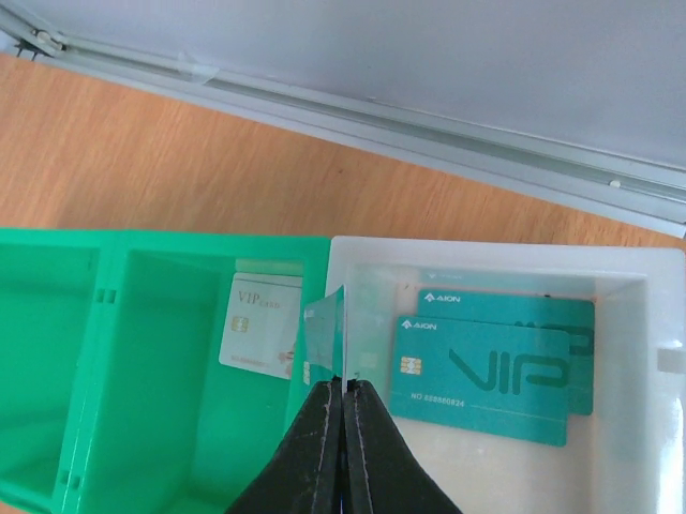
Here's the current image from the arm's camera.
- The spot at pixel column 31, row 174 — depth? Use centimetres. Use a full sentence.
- Along the camera's viewing axis, the spot at pixel column 31, row 174 is 38.4 cm out.
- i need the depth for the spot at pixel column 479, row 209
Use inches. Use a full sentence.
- The spot at pixel column 479, row 209 sits 9.1 in from the camera.
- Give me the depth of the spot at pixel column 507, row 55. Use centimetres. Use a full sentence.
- The distance from the camera to the spot at pixel column 507, row 55 is 20.2 cm.
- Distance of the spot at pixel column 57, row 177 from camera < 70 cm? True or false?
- True.
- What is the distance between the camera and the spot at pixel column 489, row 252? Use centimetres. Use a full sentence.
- From the lens, the spot at pixel column 489, row 252 is about 15.1 cm away.
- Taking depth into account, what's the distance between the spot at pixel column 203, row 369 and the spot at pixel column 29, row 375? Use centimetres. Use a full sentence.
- From the spot at pixel column 203, row 369 to the spot at pixel column 29, row 375 it is 12.5 cm.
